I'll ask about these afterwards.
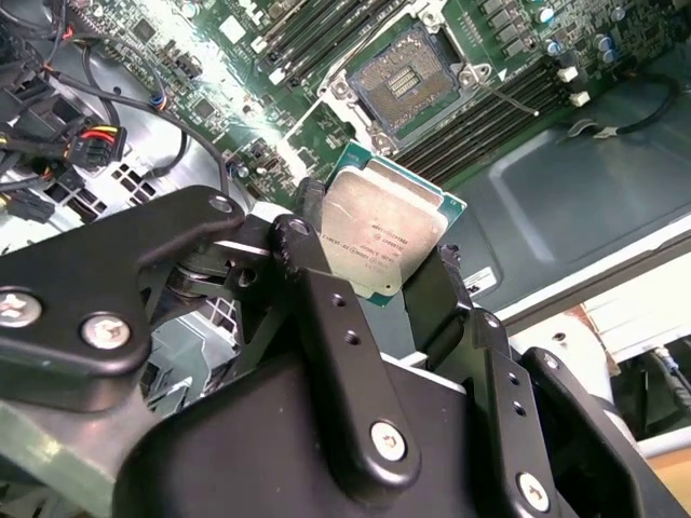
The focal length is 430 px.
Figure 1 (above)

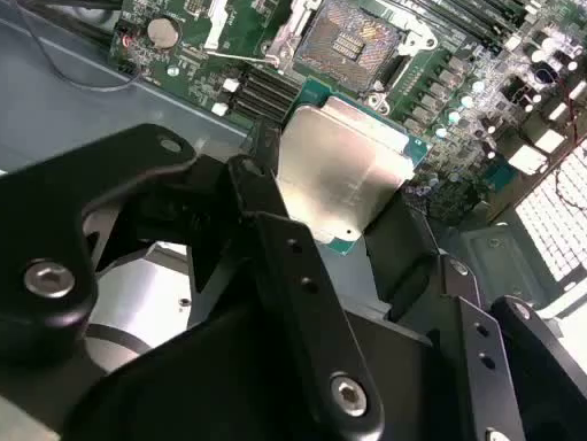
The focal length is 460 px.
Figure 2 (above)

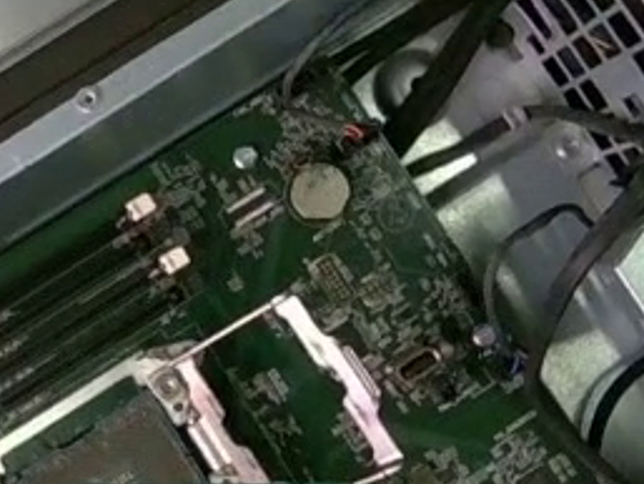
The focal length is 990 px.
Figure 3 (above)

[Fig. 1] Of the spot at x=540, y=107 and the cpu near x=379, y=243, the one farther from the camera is the spot at x=540, y=107.
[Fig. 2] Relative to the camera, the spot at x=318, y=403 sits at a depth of 2.4 in.
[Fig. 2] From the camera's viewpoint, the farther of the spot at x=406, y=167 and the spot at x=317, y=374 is the spot at x=406, y=167.
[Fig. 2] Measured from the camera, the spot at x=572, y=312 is 10.1 in away.
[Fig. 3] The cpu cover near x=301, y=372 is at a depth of 13.4 in.
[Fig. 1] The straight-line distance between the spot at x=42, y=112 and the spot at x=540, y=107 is 12.3 in.
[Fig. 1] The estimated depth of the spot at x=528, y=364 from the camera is 4.4 in.
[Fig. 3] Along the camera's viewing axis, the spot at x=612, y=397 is 14.1 in out.
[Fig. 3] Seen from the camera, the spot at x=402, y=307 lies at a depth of 13.7 in.
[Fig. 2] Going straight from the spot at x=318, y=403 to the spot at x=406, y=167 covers 3.9 in.
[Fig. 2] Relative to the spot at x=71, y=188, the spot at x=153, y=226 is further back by 1.0 in.
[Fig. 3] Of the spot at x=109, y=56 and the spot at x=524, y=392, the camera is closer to the spot at x=109, y=56.
